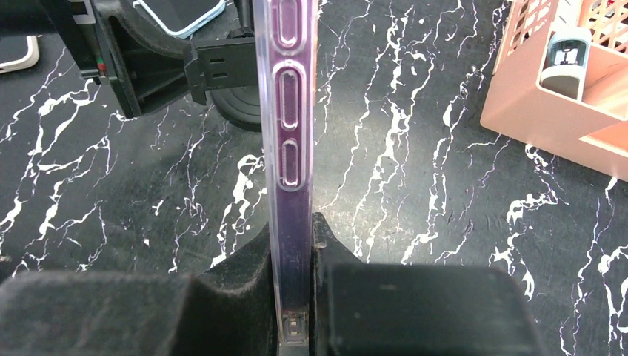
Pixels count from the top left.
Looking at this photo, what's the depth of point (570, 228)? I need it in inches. 13.5
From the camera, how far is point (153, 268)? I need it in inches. 12.1
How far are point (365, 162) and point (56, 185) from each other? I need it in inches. 12.3
